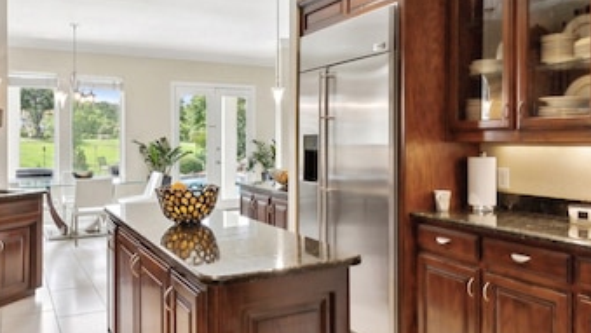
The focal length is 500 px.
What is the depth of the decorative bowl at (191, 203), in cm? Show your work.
Edges: (155, 194), (219, 194)
True span: about 30.9 cm
Span in the image = 219 - 155 = 64 px
Distance = focal length * true span / span in the image = 500 * 30.9 / 64 = 241.4 cm
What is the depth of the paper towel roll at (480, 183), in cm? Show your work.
Edges: (481, 155), (482, 213)
True span: about 34.1 cm
Span in the image = sqrt((482 - 481)^2 + (213 - 155)^2) = 58 px
Distance = focal length * true span / span in the image = 500 * 34.1 / 58 = 294.0 cm
